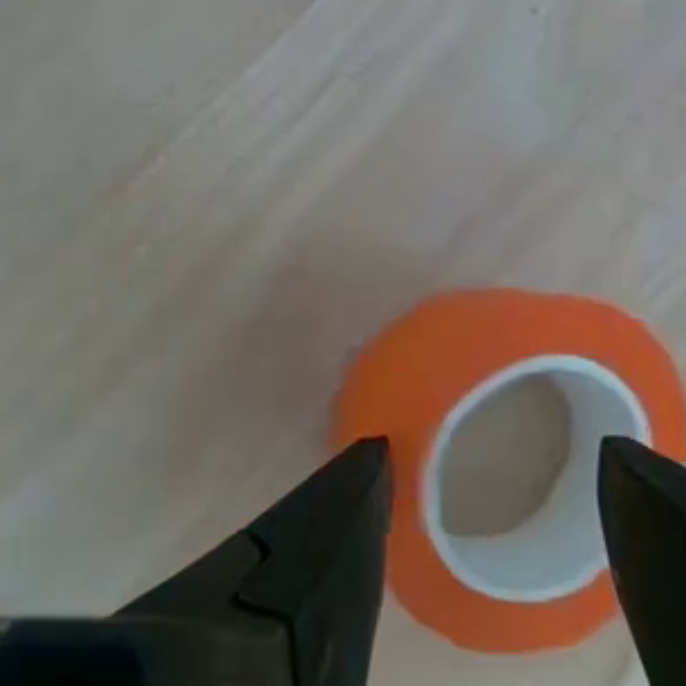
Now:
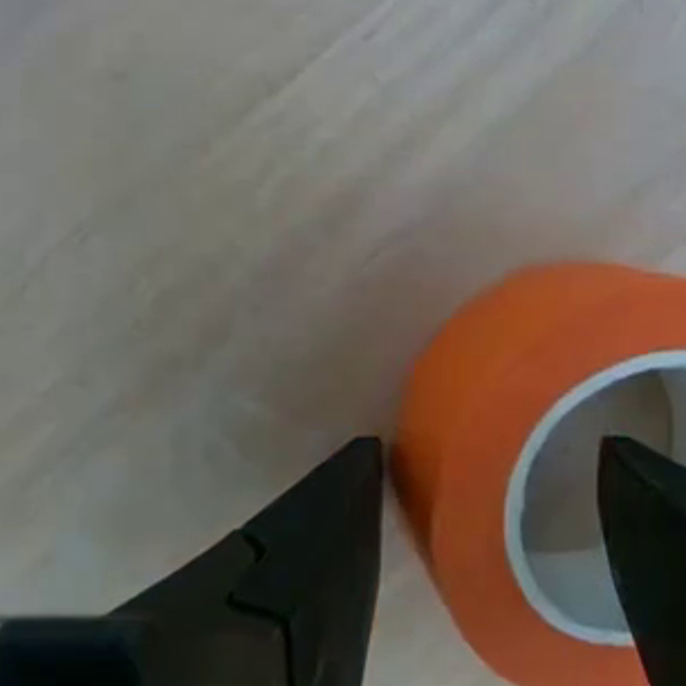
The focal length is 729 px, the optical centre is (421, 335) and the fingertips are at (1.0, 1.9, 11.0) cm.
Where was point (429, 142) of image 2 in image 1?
[290, 192]
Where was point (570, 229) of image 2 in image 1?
[419, 257]
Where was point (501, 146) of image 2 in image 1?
[351, 193]
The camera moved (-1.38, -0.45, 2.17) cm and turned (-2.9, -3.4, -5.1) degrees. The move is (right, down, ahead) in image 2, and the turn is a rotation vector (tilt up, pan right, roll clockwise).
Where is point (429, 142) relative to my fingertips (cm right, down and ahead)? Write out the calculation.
Same point in image 1: (290, 192)
Lens distortion: small
Without the rotation = (290, 192) rotated by (2.9, 3.4, 5.1) degrees = (348, 145)
Disparity in x = 348 - 429 = -81 px
Pixels from centre = 348 - 421 = -73 px
Depth = (focal length * move right - pixels from centre * move ahead) / disparity = (729 * (-1.38) - (-73) * 2.17) / (-81) = (-1006.02 - (-158.41)) / (-81) = -847.61 / (-81) = 10.5 cm
Right of the camera = (x - centre x) * depth / focal length = (429 - 421) * 10.5 / 729 = 0.1 cm
Down from the camera = (y - centre y) * depth / focal length = (142 - 335) * 10.5 / 729 = -2.8 cm
Offset = (right, down, depth) - fingertips = (0.1, -2.8, 10.5) - (1.0, 1.9, 11.0) = (-0.9, -4.7, -0.5) cm
Between the fingers? no
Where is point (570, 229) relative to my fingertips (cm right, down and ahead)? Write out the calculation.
Same point in image 1: (419, 257)
Lens distortion: small
Without the rotation = (419, 257) rotated by (2.9, 3.4, 5.1) degrees = (471, 221)
Disparity in x = 471 - 570 = -99 px
Pixels from centre = 471 - 421 = 50 px
Depth = (focal length * move right - pixels from centre * move ahead) / disparity = (729 * (-1.38) - 50 * 2.17) / (-99) = (-1006.02 - 108.5) / (-99) = -1114.52 / (-99) = 11.3 cm
Right of the camera = (x - centre x) * depth / focal length = (570 - 421) * 11.3 / 729 = 2.3 cm
Down from the camera = (y - centre y) * depth / focal length = (229 - 335) * 11.3 / 729 = -1.6 cm
Offset = (right, down, depth) - fingertips = (2.3, -1.6, 11.3) - (1.0, 1.9, 11.0) = (1.3, -3.5, 0.3) cm
Between the fingers? no
